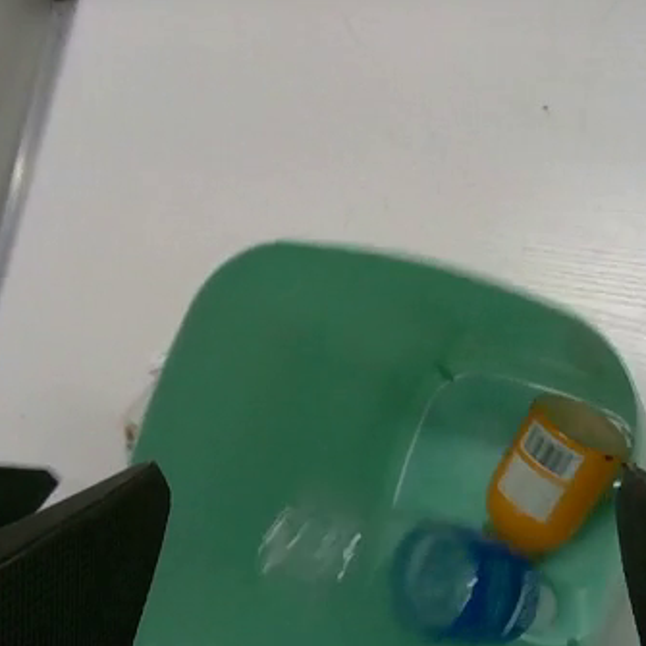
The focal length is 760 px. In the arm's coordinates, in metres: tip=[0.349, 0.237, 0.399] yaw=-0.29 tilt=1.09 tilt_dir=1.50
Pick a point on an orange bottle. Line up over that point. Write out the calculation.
Orange bottle: pixel (567, 452)
Where the gripper would land: (633, 505)
Error right in the image ≈ -0.030 m
Error up in the image ≈ 0.032 m
Image right, in the arm's axes = (cos(yaw), sin(yaw)) = (cos(-0.29), sin(-0.29)) = (0.958, -0.286)
Image up, in the arm's axes = (-sin(yaw), cos(yaw)) = (0.286, 0.958)
Move = error right × image right + error up × image up = -0.030 × (0.958, -0.286) + 0.032 × (0.286, 0.958) = (-0.020, 0.039) m
Goal = tip + move = (0.349, 0.237) + (-0.020, 0.039) = (0.329, 0.276) m
Distance to move = √((-0.020)² + 0.039²) = 0.044 m
Lined up before moving (within 0.02 m)? 0.044 ≥ 0.02, so no
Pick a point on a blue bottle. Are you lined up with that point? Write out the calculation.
Blue bottle: pixel (465, 589)
Where the gripper would land: (633, 505)
Error right in the image ≈ -0.082 m
Error up in the image ≈ -0.048 m
Image right, in the arm's axes = (cos(yaw), sin(yaw)) = (cos(-0.29), sin(-0.29)) = (0.958, -0.286)
Image up, in the arm's axes = (-sin(yaw), cos(yaw)) = (0.286, 0.958)
Move = error right × image right + error up × image up = -0.082 × (0.958, -0.286) + (-0.048) × (0.286, 0.958) = (-0.092, -0.023) m
Goal = tip + move = (0.349, 0.237) + (-0.092, -0.023) = (0.257, 0.214) m
Distance to move = √((-0.092)² + (-0.023)²) = 0.095 m
Lined up (within 0.02 m)? 0.095 ≥ 0.02, so no
